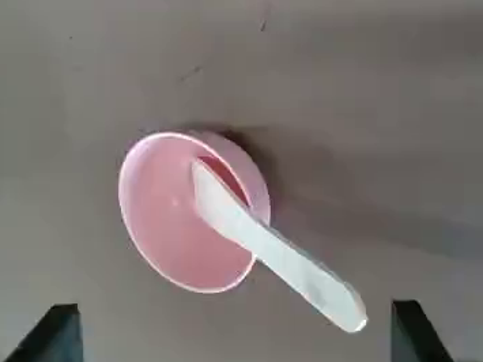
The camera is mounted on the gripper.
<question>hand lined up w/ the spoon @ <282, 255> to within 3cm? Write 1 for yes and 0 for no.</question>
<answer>0</answer>
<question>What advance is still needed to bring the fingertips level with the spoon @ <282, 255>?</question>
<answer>147mm</answer>
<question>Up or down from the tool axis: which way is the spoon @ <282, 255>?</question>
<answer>down</answer>
